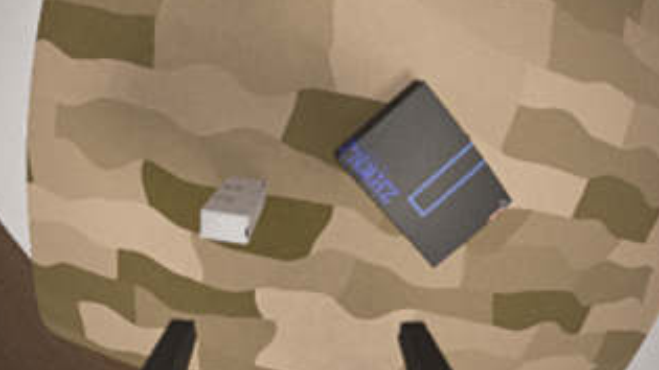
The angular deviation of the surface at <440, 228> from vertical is 90°.
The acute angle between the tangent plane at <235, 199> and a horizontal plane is 90°.
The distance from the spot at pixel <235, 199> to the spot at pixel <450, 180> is 3.9 inches.
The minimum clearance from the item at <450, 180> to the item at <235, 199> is 1.5 inches.
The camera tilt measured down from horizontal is 74°.
